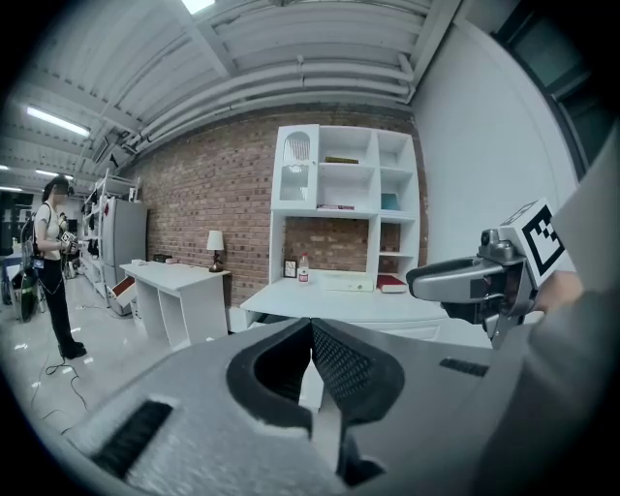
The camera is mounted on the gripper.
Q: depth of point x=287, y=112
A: Point x=287, y=112 sits 4.0 feet from the camera.
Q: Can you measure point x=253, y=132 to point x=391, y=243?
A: Point x=253, y=132 and point x=391, y=243 are 5.8 feet apart.
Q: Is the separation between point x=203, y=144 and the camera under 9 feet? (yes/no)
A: Yes.
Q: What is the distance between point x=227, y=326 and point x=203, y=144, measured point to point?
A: The estimated distance from point x=203, y=144 to point x=227, y=326 is 7.0 feet.
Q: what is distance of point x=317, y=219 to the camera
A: The range from the camera to point x=317, y=219 is 4.0 feet.
